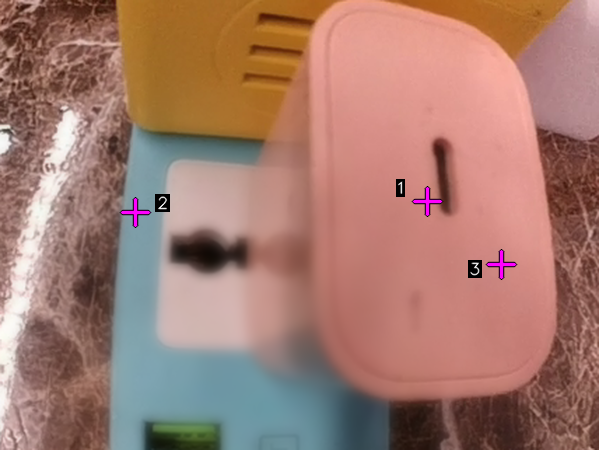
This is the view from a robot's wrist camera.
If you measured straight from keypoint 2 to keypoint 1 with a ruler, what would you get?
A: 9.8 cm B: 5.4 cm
B: 5.4 cm
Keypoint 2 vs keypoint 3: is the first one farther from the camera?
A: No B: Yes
B: Yes
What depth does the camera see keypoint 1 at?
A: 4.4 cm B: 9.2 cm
A: 4.4 cm
